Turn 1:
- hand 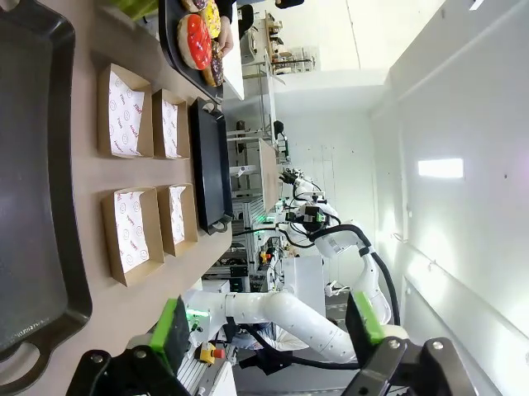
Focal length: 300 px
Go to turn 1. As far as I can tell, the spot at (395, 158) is 4.28 meters from the camera.
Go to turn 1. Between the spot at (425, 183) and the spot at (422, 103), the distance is 0.97 meters.
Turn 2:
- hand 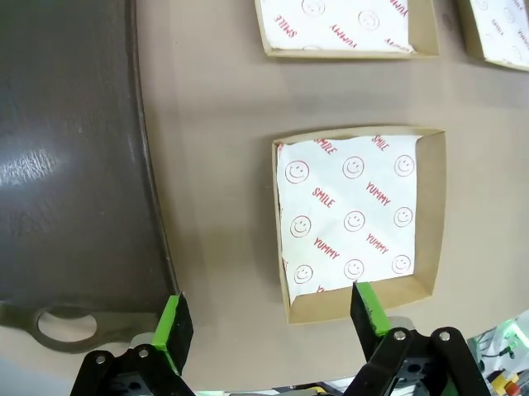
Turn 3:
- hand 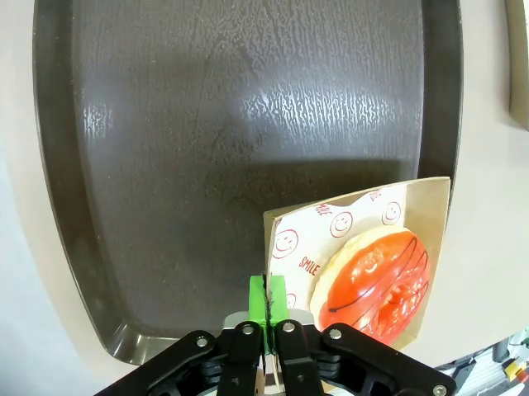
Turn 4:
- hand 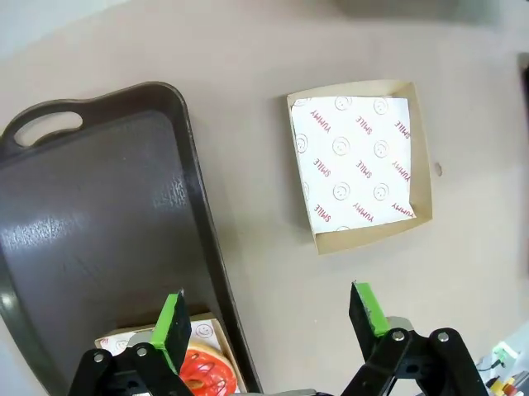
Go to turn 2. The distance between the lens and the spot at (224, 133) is 0.21 meters.
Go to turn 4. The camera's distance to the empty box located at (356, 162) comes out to 0.28 meters.
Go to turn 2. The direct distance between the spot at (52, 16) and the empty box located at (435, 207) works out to 0.36 meters.
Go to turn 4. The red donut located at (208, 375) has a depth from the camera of 0.25 meters.
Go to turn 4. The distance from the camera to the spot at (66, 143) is 0.24 meters.
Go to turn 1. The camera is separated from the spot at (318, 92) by 4.30 meters.
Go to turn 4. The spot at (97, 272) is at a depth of 0.26 meters.
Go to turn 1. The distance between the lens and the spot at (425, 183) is 3.26 meters.
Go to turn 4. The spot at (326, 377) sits 0.32 meters from the camera.
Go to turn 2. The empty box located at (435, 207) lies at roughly 0.21 meters from the camera.
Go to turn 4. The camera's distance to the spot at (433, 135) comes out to 0.29 meters.
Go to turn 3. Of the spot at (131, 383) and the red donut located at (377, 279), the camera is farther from the red donut located at (377, 279).
